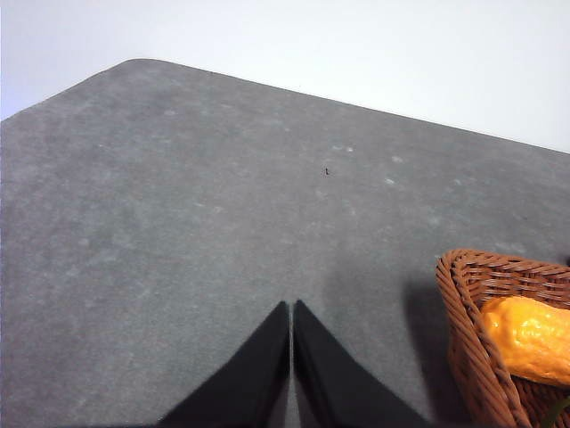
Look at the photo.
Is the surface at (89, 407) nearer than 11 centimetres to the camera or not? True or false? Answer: False
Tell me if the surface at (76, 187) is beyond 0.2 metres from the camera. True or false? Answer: True
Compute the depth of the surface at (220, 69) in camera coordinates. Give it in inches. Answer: Relative to the camera, the surface at (220, 69) sits at a depth of 28.5 inches.
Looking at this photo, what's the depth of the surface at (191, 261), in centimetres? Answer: The estimated depth of the surface at (191, 261) from the camera is 31.2 centimetres.
